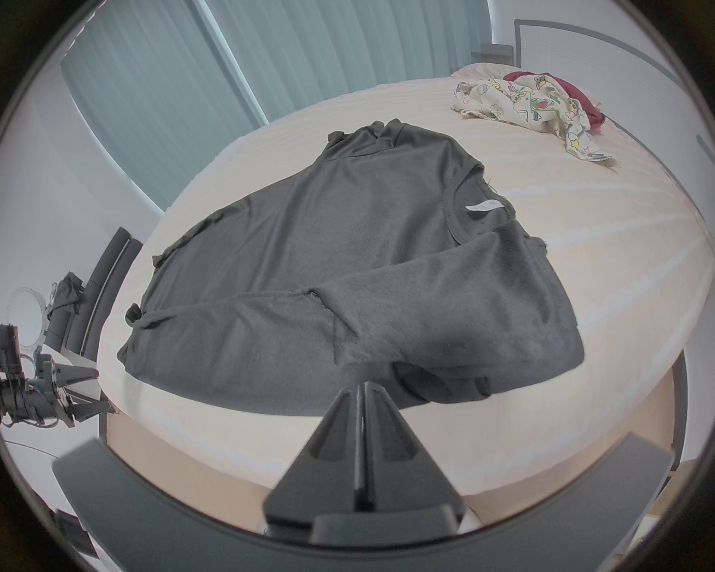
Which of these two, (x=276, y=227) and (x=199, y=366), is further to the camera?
(x=276, y=227)

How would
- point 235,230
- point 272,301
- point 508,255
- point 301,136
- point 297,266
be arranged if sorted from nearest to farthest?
point 508,255 < point 272,301 < point 297,266 < point 235,230 < point 301,136

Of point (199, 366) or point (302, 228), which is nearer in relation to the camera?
point (199, 366)

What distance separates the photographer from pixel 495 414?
8.9cm

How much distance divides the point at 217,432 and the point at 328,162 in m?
0.375

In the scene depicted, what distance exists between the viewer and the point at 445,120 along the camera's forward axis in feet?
0.980

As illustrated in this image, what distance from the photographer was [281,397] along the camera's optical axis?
122 mm

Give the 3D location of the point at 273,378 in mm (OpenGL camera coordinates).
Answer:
(-62, -68, -129)

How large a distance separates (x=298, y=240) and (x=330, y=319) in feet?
0.361

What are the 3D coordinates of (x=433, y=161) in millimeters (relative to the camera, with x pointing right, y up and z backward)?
(97, 159, -209)

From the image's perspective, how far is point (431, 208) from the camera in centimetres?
17.7

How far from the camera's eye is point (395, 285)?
0.118m

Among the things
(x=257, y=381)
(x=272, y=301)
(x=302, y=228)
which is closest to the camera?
(x=257, y=381)

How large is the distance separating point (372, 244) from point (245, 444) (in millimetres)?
202

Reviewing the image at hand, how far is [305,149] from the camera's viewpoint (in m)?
0.374

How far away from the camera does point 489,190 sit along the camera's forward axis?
0.173m

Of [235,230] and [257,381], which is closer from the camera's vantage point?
[257,381]

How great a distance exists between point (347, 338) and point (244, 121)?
5.855ft

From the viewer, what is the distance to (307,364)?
0.416 feet

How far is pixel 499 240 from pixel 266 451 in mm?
223

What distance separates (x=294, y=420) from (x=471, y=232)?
8.03 inches

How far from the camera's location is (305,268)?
179mm

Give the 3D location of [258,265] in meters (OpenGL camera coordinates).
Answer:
(-0.111, 0.023, -0.202)
